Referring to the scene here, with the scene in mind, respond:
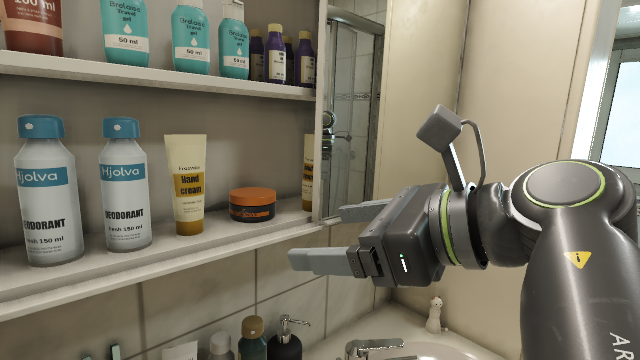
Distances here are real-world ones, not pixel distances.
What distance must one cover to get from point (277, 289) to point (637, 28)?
2013 mm

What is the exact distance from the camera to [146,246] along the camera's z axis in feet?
1.218

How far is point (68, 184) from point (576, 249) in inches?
16.55

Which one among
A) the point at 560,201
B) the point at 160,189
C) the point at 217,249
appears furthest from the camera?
the point at 160,189

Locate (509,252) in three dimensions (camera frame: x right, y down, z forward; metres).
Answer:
(0.137, 0.052, 0.229)

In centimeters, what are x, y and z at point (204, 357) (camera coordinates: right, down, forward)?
(-20.6, 31.7, 56.6)

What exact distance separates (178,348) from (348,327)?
1.621 feet

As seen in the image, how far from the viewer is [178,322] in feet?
1.709

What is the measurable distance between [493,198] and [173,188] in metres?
0.354

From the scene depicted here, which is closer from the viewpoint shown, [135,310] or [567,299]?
[567,299]

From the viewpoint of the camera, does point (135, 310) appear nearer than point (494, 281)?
Yes

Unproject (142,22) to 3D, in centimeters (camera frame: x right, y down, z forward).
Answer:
(-18.6, -16.5, 33.1)

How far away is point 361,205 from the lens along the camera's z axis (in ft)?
1.210

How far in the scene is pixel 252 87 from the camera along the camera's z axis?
42.0cm

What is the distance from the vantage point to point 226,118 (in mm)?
510

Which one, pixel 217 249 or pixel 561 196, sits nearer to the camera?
pixel 561 196

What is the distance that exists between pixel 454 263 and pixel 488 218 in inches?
2.16

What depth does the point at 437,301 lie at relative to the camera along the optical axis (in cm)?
82.1

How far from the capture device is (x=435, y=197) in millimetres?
256

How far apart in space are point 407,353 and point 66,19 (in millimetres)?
886

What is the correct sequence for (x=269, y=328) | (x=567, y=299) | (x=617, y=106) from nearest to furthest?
(x=567, y=299) < (x=269, y=328) < (x=617, y=106)

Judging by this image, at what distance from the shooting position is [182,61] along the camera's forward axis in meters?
0.368

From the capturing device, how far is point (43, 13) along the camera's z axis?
0.937ft
